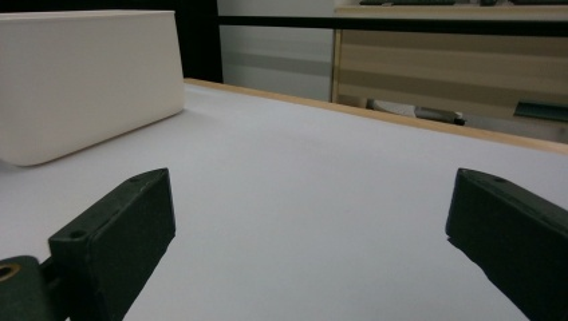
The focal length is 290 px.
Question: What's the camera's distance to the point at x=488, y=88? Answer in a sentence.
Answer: Along the camera's viewing axis, the point at x=488, y=88 is 1216 millimeters out.

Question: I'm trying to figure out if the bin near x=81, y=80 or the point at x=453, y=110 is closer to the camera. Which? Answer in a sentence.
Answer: Depth-wise, of the bin near x=81, y=80 and the point at x=453, y=110, the nearer is the bin near x=81, y=80.

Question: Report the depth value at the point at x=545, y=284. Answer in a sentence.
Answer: From where the picture was taken, the point at x=545, y=284 is about 63 millimeters away.

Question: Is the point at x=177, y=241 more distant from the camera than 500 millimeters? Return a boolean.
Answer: false

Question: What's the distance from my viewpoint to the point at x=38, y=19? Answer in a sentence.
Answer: The depth of the point at x=38, y=19 is 280 millimeters.

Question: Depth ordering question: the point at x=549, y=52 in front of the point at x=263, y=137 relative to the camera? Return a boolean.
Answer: false

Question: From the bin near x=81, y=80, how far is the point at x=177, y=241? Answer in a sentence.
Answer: Going straight from the bin near x=81, y=80 to the point at x=177, y=241 covers 238 millimeters.

